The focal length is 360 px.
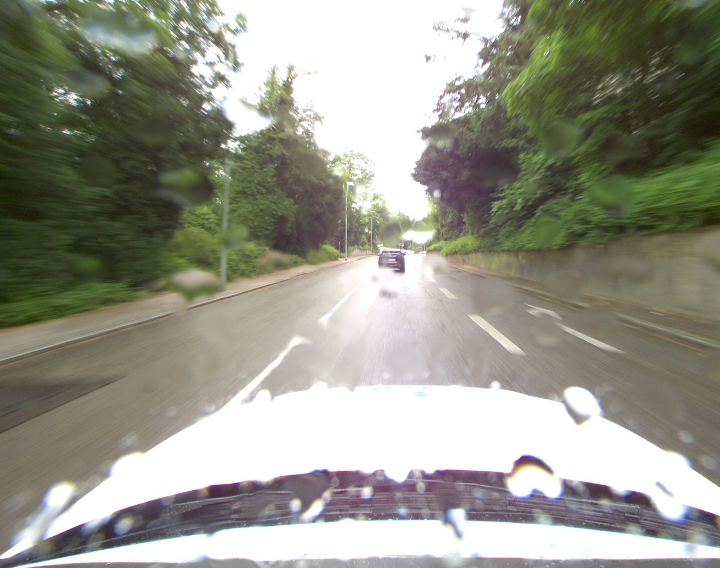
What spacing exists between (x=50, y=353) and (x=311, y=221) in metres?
25.1

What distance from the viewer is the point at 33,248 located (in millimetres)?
9019

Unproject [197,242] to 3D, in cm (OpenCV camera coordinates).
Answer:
(-796, -211, 1882)

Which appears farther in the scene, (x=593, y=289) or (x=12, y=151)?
(x=593, y=289)

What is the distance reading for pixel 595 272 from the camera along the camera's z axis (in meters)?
10.7

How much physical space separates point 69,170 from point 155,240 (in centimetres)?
396

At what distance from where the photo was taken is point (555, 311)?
28.2 ft

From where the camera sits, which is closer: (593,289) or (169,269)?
(593,289)

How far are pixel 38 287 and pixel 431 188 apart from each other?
19932 millimetres

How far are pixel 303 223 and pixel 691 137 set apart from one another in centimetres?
2701

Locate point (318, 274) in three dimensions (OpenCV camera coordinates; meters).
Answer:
(-2.48, -0.64, 23.38)

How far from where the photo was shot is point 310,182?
1256 inches

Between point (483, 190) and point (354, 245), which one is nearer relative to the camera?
point (483, 190)

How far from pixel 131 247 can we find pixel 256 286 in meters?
5.35

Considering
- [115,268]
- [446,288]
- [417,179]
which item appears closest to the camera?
[115,268]

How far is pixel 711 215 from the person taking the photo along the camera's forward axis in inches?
254

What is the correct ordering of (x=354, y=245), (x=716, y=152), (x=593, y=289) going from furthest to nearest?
(x=354, y=245), (x=593, y=289), (x=716, y=152)

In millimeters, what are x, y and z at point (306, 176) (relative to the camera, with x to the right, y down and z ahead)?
(-4192, -8625, 29166)

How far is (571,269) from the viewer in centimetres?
1222

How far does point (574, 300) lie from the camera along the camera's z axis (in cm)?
967

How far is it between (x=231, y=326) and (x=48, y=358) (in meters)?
2.90

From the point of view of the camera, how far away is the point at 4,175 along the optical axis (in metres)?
7.78

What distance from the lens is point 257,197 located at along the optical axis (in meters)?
24.7
